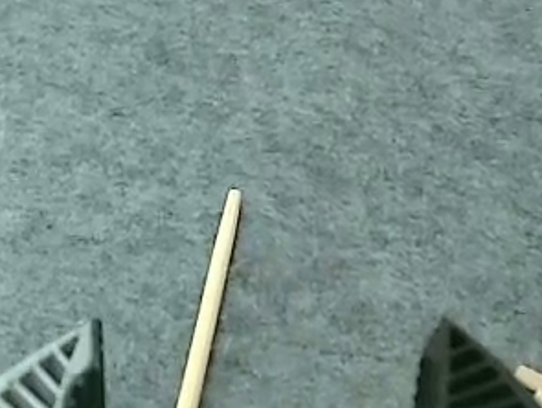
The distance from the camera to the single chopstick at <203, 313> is twenty-four centimetres.
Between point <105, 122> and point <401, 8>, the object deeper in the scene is point <401, 8>.
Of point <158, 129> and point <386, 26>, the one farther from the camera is point <386, 26>.
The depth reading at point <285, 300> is twenty-six centimetres.
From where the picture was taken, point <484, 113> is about thirty-four centimetres away.
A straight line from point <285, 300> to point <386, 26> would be fifteen centimetres long.
